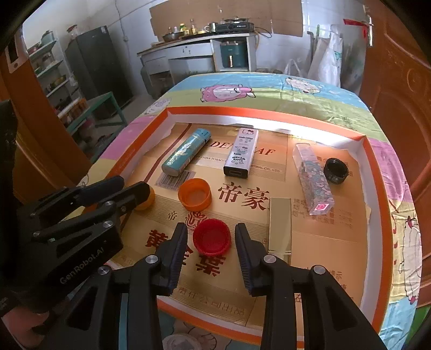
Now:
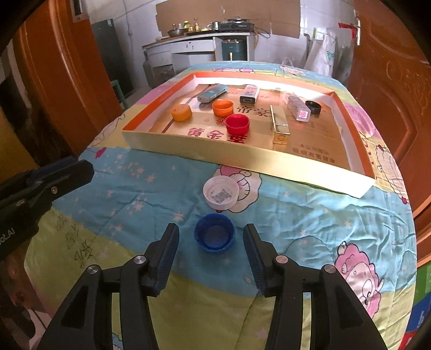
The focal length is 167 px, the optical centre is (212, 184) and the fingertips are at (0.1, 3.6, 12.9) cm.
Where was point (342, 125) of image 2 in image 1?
[372, 202]
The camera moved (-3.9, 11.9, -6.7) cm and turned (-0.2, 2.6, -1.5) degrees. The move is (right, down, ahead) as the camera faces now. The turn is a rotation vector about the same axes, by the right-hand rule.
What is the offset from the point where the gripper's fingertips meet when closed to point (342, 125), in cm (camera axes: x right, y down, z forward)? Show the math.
Same point in image 1: (372, 202)
Lens distortion: too large to triangulate
Depth by eye ≈ 18.5 cm
Right of the camera ≈ 20.0 cm
Down from the camera ≈ -9.1 cm
From the fingertips = (right, down, depth) - fingertips = (20.0, -9.1, 18.5) - (0.1, 3.6, 12.9) = (19.9, -12.7, 5.6) cm
If I closed now, would that point be between the fingertips? no
